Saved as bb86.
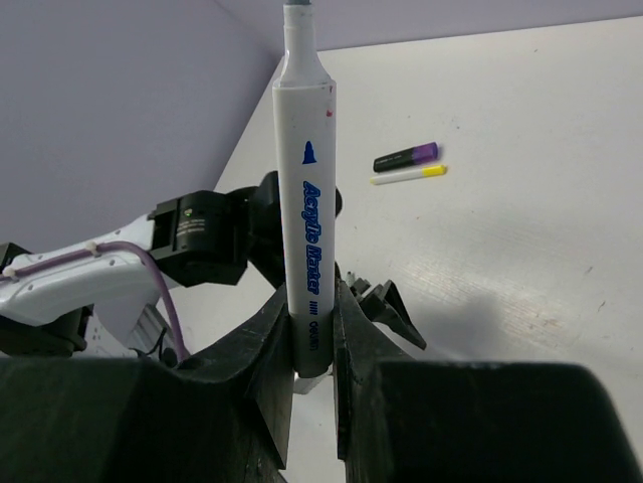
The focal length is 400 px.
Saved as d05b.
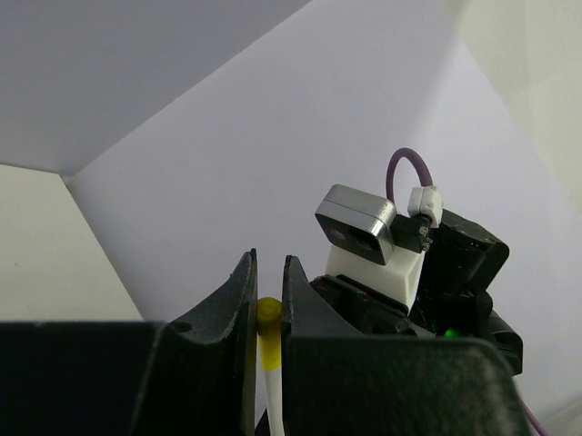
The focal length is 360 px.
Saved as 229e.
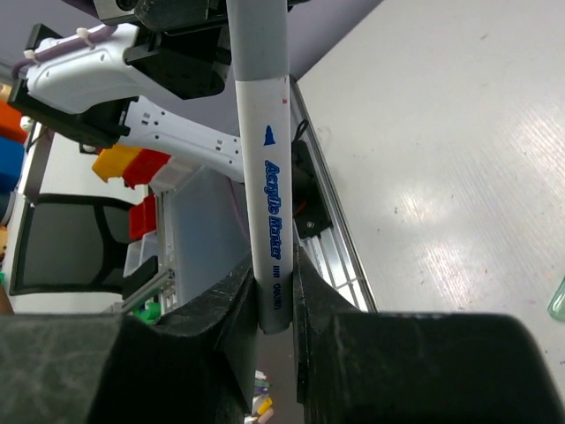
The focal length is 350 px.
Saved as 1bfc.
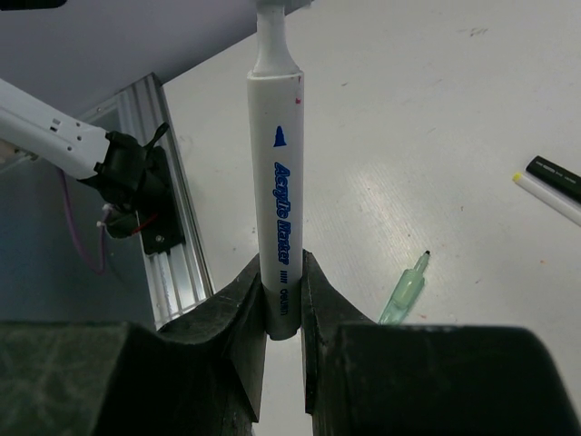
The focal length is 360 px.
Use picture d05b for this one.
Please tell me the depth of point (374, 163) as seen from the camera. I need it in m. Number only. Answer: 0.748
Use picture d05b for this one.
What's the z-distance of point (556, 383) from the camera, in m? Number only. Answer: 0.700
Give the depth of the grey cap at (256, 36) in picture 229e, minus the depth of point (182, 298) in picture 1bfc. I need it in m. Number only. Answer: -0.464
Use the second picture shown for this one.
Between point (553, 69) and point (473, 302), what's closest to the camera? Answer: point (473, 302)
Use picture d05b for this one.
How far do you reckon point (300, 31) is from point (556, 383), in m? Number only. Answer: 0.898
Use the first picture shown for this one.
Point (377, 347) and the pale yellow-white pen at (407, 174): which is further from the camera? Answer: pale yellow-white pen at (407, 174)
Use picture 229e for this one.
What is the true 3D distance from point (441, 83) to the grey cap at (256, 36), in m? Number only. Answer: 0.545
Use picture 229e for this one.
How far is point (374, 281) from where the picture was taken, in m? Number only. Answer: 0.524
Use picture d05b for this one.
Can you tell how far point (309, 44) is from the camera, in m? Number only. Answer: 0.768
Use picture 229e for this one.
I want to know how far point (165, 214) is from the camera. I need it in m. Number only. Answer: 1.025
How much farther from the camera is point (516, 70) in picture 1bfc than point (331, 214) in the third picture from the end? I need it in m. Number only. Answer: 0.304
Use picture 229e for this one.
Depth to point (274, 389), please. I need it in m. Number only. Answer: 0.597
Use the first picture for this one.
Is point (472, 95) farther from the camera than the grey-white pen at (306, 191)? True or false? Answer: true
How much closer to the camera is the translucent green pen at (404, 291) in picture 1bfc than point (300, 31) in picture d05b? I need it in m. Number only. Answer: 0.337
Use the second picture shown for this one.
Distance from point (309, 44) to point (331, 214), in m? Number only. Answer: 0.681
